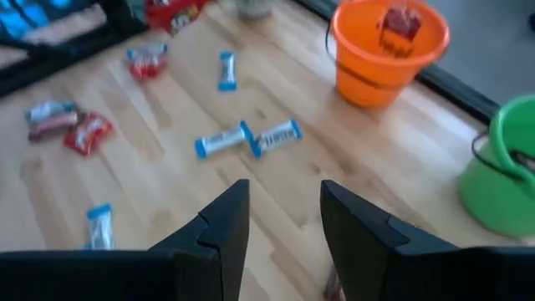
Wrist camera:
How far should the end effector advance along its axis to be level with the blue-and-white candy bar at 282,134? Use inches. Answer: 13.2
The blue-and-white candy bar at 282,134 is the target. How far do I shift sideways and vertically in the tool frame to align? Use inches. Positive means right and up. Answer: [0.6, -3.1]
